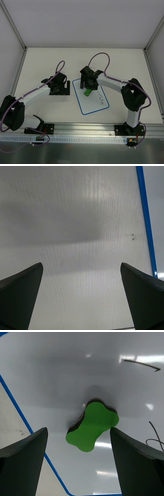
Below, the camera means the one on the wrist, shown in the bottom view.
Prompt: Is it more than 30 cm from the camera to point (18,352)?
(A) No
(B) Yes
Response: A

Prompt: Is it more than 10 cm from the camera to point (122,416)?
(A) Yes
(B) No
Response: A

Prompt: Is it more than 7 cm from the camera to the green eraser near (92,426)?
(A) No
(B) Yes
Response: B

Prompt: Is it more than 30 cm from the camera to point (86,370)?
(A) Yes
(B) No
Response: B

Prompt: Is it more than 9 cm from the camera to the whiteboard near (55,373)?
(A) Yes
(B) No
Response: A

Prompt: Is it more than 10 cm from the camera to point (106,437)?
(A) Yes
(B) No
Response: A

